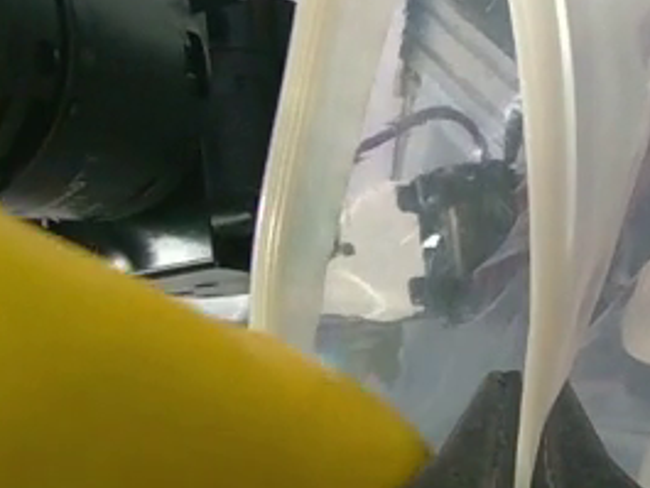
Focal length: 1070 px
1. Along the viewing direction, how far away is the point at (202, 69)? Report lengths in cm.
About 24.4 cm.
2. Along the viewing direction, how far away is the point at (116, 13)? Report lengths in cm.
About 21.4 cm.
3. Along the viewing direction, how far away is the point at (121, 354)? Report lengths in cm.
About 7.9 cm.
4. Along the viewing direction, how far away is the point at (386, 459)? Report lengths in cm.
About 9.8 cm.
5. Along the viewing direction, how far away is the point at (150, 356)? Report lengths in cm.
About 8.0 cm.
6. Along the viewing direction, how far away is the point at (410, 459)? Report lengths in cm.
About 10.2 cm.
